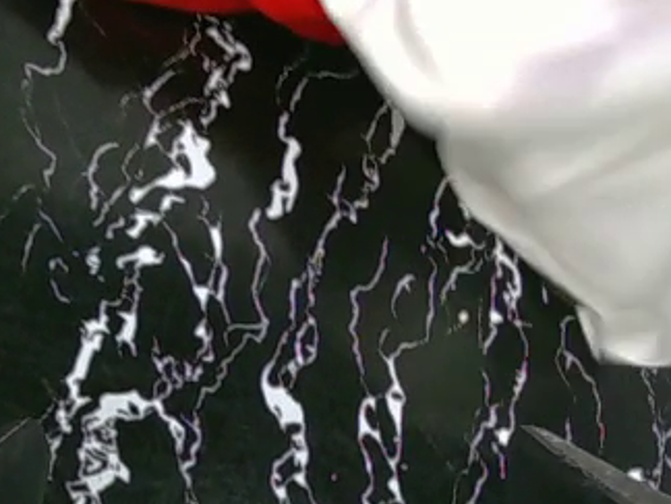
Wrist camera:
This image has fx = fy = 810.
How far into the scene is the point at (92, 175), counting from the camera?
Approximately 41.5 cm.
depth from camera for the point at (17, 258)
Approximately 38.4 cm.
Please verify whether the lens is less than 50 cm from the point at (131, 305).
Yes.
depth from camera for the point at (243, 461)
Approximately 38.4 cm.
